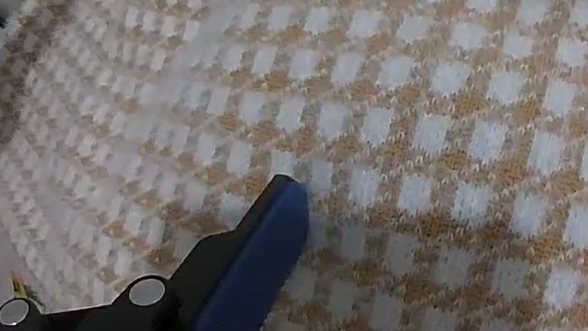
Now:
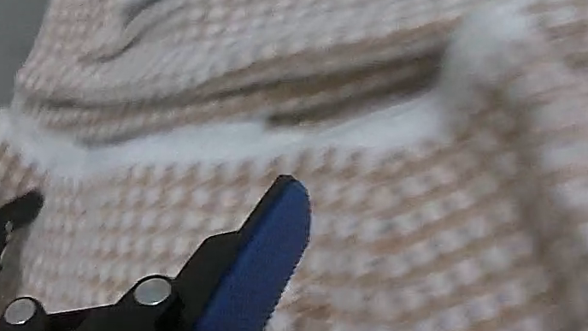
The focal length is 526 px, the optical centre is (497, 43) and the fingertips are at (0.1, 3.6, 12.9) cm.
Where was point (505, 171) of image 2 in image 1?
out of view
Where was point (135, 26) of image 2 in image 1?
out of view
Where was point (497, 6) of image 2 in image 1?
out of view
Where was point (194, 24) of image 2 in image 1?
out of view
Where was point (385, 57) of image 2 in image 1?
out of view
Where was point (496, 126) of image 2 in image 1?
out of view
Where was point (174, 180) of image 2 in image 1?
out of view
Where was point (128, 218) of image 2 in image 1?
[320, 18]
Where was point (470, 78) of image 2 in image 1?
out of view
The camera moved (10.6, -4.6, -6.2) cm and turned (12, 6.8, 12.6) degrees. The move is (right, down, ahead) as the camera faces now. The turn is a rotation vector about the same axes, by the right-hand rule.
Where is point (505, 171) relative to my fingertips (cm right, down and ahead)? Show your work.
In image 1: out of view, so can't triangulate
Depth ~ 17.2 cm
Right of the camera = (x - centre x) * depth / focal length = (505 - 497) * 17.2 / 526 = 0.3 cm
Down from the camera = (y - centre y) * depth / focal length = (171 - 43) * 17.2 / 526 = 4.2 cm
Offset = (right, down, depth) - fingertips = (0.3, 4.2, 17.2) - (0.1, 3.6, 12.9) = (0.2, 0.6, 4.3) cm
Between the fingers? no
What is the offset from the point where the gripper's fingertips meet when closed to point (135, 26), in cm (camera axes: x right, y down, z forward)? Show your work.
In image 1: out of view, so can't triangulate
Depth ~ 26.3 cm
Right of the camera ~ -21.9 cm
Down from the camera ~ -1.1 cm
Offset = (right, down, depth) - fingertips = (-21.9, -1.1, 26.3) - (0.1, 3.6, 12.9) = (-22.0, -4.7, 13.4) cm
Between the fingers? no
